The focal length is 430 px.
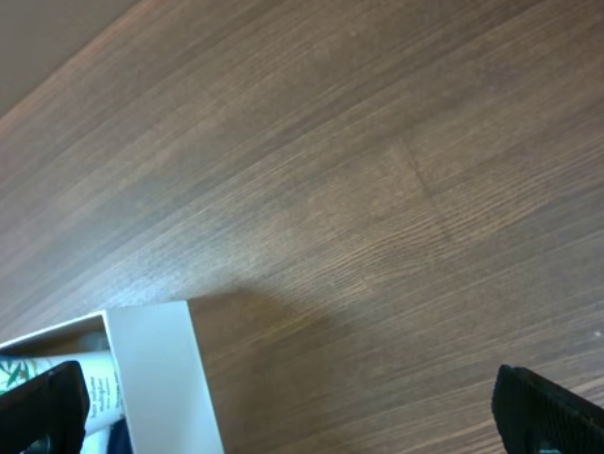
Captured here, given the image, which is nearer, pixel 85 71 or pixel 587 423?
pixel 587 423

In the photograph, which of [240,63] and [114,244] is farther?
[114,244]

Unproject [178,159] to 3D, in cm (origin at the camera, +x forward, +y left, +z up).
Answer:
(42.0, 12.2, 6.7)

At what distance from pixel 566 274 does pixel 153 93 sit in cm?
40.6

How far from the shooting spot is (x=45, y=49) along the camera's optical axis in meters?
0.46

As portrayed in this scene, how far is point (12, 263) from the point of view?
1.581 feet

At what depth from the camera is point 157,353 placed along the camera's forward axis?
340mm

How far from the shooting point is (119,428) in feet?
1.23

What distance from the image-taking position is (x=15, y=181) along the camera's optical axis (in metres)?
0.49

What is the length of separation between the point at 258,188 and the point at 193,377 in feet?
0.58

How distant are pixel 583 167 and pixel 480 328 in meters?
0.14

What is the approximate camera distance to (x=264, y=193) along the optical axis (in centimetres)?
38.6

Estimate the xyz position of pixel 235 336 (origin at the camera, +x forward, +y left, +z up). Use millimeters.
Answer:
(382, 60, -98)

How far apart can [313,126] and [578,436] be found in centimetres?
33.3

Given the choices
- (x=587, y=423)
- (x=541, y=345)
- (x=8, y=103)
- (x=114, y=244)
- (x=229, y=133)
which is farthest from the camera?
(x=8, y=103)

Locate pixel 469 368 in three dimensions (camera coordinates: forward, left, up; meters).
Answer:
(0.317, -0.126, -0.106)

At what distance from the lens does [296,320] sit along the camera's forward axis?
0.36 metres

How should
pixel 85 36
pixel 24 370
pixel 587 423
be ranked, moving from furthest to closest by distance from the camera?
pixel 85 36 > pixel 24 370 > pixel 587 423

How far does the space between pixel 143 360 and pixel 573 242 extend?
328mm

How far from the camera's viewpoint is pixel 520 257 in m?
0.31

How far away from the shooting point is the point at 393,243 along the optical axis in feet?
1.13

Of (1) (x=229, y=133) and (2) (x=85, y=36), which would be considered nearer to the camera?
(1) (x=229, y=133)

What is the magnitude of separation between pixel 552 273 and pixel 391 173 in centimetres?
14.0
